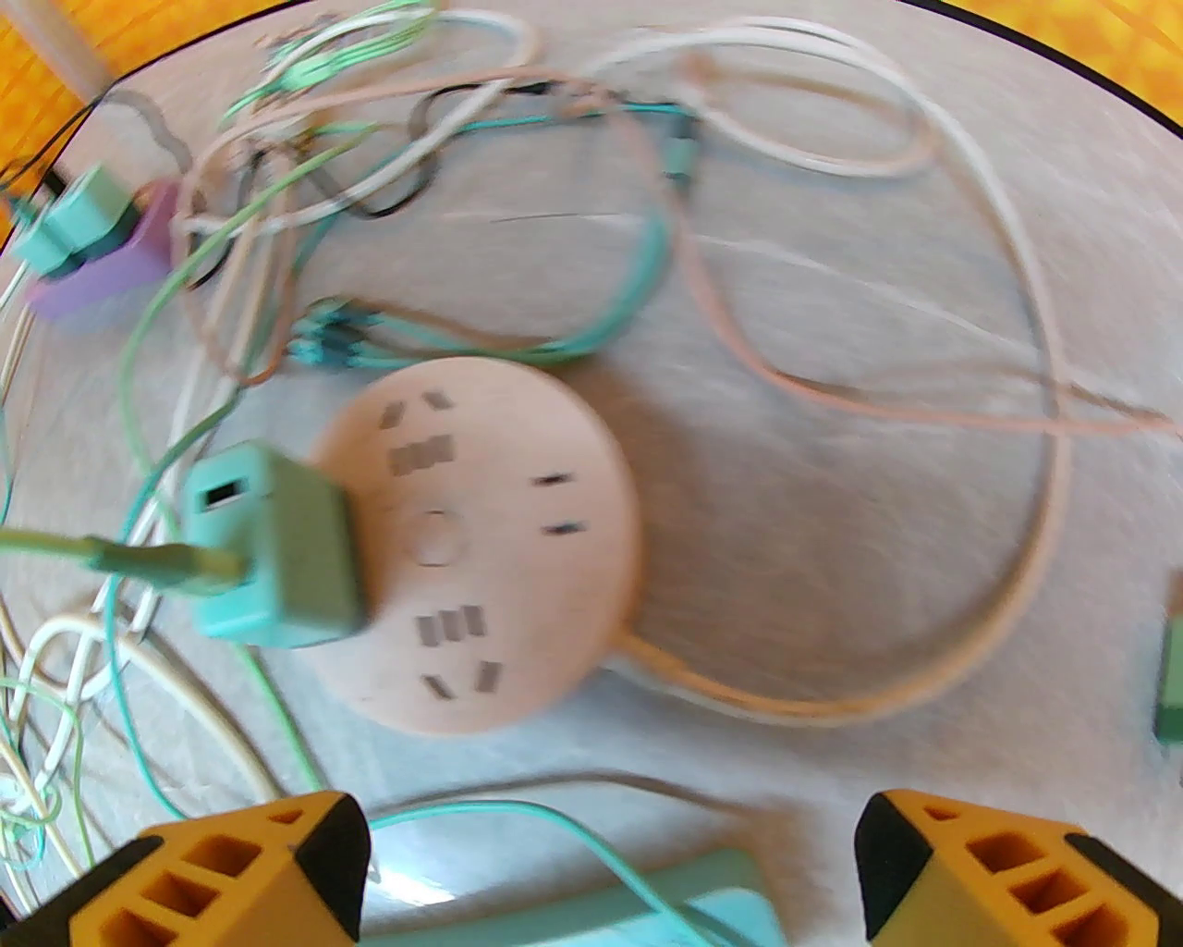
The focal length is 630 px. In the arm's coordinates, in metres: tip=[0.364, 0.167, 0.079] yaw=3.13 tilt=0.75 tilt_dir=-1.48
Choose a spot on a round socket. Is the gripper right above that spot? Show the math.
Round socket: at (518, 593)
Where the gripper would land: (632, 756)
Gap right in the picture: about -0.024 m
Gap up in the picture: about 0.043 m
Picture right, in the arm's axes = (cos(yaw), sin(yaw)) = (cos(3.13), sin(3.13)) = (-1.000, 0.012)
Picture up, in the arm's axes = (-sin(yaw), cos(yaw)) = (-0.012, -1.000)
Move = gap right * picture right + gap up * picture up = -0.024 * (-1.000, 0.012) + 0.043 * (-0.012, -1.000) = (0.023, -0.043) m
Target = tip + move = (0.364, 0.167) + (0.023, -0.043) = (0.387, 0.124) m
Length of the move = sqrt(0.023^2 + (-0.043)^2) = 0.049 m
Lined up (within 0.02 m)? 0.049 >= 0.02, so no
